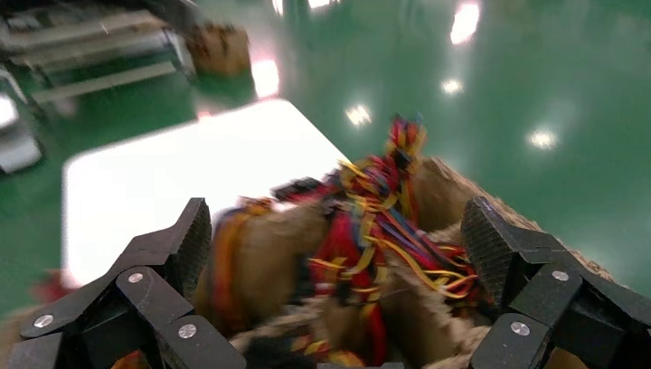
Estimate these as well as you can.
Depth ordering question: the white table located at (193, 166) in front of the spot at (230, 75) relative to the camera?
Yes
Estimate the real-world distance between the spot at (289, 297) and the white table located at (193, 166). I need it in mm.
About 540 millimeters
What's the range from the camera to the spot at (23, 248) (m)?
About 1.610 meters
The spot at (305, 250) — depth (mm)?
About 392 millimeters
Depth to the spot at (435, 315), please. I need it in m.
About 0.309 meters
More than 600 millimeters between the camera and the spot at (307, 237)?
No
